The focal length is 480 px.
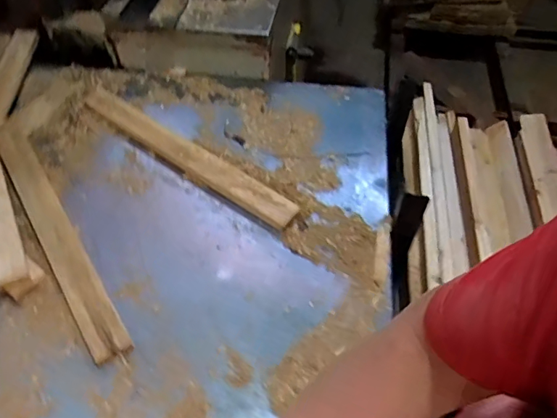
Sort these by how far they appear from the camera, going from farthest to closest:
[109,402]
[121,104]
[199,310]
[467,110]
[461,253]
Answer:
[467,110] > [121,104] > [461,253] > [199,310] > [109,402]

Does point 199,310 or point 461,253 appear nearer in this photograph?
point 199,310

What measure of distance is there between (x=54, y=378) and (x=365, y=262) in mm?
459

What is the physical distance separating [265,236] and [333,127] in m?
0.310

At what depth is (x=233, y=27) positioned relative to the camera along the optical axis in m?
1.024

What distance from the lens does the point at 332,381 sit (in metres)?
0.377

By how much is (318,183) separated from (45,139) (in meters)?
0.541

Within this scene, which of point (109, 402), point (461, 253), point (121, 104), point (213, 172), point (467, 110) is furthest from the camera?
point (467, 110)

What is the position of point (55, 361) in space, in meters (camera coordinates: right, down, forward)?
(-0.292, 0.200, 0.628)

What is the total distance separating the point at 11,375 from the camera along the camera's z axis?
620mm

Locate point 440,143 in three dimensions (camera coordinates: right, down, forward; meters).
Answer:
(0.316, -0.128, 0.934)

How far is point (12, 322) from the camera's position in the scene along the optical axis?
672mm

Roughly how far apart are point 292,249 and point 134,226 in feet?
0.853

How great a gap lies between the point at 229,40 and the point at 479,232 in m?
0.628

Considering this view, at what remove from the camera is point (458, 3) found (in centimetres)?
241.7

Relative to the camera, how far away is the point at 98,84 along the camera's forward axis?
1050 millimetres

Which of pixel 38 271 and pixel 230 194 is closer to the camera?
pixel 38 271

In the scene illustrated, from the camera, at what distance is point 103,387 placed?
606 millimetres

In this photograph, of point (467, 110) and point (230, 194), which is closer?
point (230, 194)

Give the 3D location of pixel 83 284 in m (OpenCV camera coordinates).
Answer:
(-0.281, 0.108, 0.692)

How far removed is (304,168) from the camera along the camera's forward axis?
2.914 feet

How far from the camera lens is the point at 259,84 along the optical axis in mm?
1087

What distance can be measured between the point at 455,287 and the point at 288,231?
1.456ft
